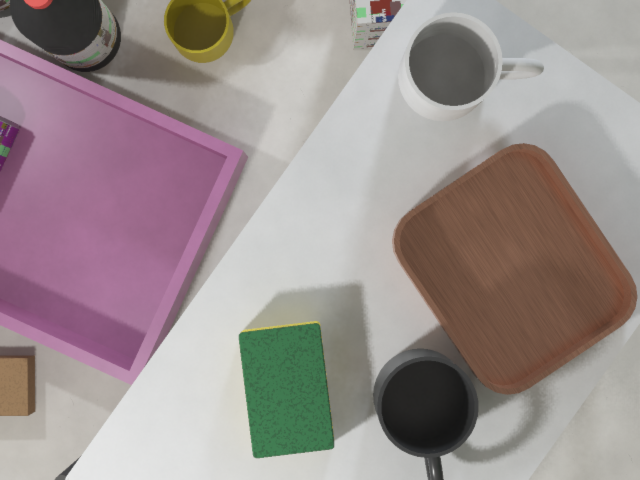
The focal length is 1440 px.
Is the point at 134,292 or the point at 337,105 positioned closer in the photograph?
the point at 337,105

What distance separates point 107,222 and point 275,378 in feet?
2.346

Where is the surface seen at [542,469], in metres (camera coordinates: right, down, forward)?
(0.275, 0.284, 1.784)

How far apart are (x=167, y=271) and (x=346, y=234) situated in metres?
0.662

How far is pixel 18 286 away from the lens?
1.783 metres

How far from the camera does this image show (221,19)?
1784 mm

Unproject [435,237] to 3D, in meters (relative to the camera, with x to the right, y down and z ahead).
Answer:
(0.092, -0.002, 1.154)

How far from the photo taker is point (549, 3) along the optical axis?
1.788m

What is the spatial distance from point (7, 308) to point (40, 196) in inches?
5.94

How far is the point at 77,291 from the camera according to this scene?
1783 millimetres

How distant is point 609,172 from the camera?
1.157m

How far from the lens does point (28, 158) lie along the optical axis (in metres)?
1.784

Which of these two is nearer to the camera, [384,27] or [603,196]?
[603,196]

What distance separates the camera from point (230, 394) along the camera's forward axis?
45.53 inches

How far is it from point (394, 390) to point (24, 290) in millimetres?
763

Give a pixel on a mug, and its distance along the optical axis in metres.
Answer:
(455, 66), 1.154 metres

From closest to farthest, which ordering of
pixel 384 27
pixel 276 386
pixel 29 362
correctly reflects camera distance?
pixel 276 386, pixel 384 27, pixel 29 362

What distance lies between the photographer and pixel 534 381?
1.125 metres
